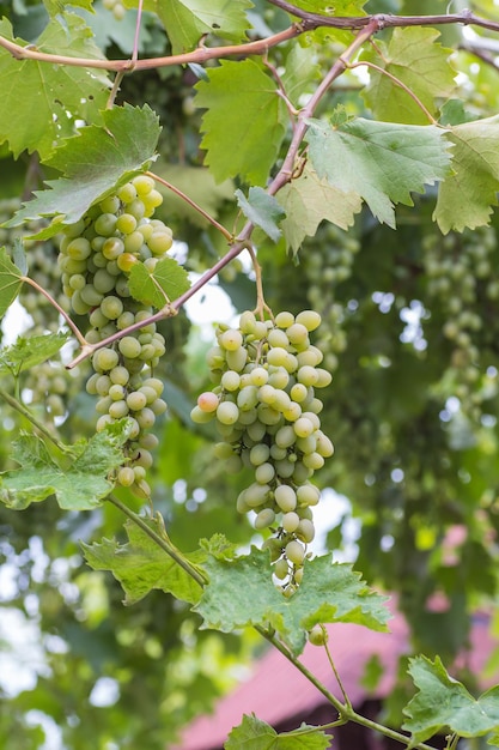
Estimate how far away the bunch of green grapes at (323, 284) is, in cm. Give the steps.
Endpoints: (350, 231), (331, 371)
Physical size ≈ 16.4 cm
Size in the image = √((350 - 331)² + (371 - 231)²) = 141 px
Focal length ≈ 2250 px
Depth = focal length · physical size / size in the image = 2250 · 16.4 / 141 = 261.7 cm
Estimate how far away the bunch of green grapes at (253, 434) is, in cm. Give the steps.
Endpoints: (280, 313), (287, 596)
Physical size ≈ 19.8 cm
Size in the image = √((287 - 280)² + (596 - 313)²) = 283 px
Depth = focal length · physical size / size in the image = 2250 · 19.8 / 283 = 157.4 cm
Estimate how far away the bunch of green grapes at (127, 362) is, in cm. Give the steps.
Endpoints: (135, 176), (125, 488)
Physical size ≈ 22.4 cm
Size in the image = √((135 - 125)² + (488 - 176)²) = 312 px
Depth = focal length · physical size / size in the image = 2250 · 22.4 / 312 = 161.5 cm
